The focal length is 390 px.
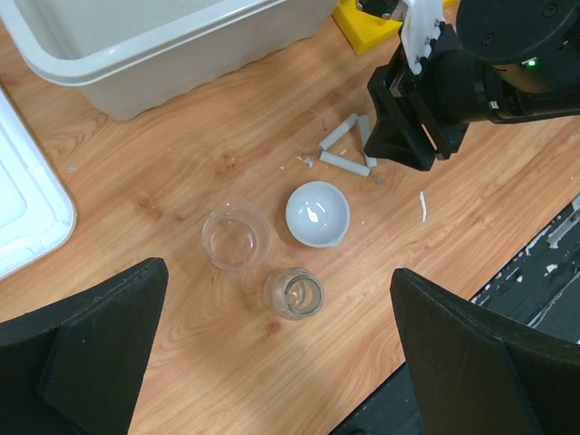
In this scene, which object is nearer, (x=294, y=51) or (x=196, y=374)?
(x=196, y=374)

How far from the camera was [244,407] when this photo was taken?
36.8cm

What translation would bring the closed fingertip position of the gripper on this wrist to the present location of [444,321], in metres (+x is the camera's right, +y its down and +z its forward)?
(0.045, 0.007, -0.048)

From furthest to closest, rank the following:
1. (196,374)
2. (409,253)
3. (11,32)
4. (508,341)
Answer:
(409,253) → (196,374) → (11,32) → (508,341)

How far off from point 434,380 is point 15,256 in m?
0.370

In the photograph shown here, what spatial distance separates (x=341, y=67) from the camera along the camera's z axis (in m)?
0.437

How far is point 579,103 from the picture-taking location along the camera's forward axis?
0.778 feet

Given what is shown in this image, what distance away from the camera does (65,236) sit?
0.350 metres

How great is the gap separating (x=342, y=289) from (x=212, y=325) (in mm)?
135

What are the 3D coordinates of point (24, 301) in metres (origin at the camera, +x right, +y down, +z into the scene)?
(-0.241, 0.076, 0.343)

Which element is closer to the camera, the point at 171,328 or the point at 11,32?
the point at 11,32

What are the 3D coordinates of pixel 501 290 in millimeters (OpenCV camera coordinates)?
(235, 81, 438)

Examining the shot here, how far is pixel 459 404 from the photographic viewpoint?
0.092 m

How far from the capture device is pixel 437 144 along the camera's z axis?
0.318 meters

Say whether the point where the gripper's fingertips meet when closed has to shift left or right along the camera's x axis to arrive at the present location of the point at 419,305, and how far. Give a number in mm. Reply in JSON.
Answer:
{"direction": "right", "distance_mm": 44}

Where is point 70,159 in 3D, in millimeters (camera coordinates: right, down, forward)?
(-211, -55, 367)

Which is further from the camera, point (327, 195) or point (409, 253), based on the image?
point (409, 253)

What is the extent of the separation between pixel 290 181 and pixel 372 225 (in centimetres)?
9.8

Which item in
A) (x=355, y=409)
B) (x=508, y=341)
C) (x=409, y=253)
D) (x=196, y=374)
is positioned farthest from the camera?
(x=409, y=253)

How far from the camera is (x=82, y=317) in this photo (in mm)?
87

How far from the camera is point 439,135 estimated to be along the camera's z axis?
308 mm

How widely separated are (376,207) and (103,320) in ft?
1.170

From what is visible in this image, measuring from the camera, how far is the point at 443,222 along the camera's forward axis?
43.6 cm

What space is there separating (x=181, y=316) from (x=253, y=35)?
10.33 inches

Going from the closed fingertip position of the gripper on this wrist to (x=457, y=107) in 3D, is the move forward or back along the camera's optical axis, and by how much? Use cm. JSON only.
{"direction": "forward", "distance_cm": 13.9}

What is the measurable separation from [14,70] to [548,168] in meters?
0.591

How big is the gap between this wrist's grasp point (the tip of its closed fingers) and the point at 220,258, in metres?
0.242
